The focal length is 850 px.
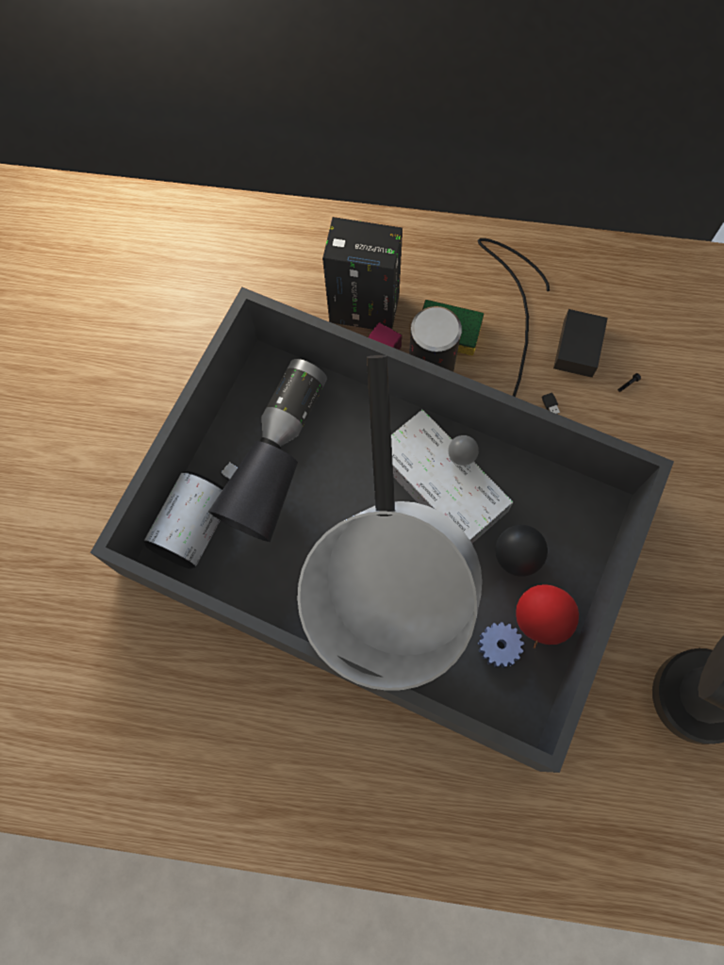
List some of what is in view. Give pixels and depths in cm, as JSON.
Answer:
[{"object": "USB stick", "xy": [551, 402], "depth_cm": 119.1}, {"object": "box", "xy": [362, 272], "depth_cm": 110.0}]

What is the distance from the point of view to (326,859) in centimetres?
101.9

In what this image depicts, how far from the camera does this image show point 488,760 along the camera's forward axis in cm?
105.1

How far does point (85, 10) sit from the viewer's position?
3.957 ft

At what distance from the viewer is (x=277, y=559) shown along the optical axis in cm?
113.2

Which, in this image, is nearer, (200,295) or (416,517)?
(416,517)

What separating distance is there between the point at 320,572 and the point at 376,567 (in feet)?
0.229

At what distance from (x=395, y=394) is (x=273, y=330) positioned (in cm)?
19.2

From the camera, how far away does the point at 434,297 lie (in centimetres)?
125.6

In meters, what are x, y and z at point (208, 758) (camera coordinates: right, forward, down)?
(-0.191, 1.057, 0.344)

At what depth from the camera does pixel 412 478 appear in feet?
3.663

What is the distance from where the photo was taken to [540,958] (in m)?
1.809

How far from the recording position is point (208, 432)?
119.1cm

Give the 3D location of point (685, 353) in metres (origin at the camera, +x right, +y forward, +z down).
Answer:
(0.467, 1.221, -0.186)

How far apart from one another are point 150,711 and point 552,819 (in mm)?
517

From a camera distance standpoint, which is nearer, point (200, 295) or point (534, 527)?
point (534, 527)

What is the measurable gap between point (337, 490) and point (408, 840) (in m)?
0.453

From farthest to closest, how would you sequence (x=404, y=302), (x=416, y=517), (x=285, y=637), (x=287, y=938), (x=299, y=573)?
(x=287, y=938) > (x=404, y=302) > (x=299, y=573) > (x=285, y=637) > (x=416, y=517)
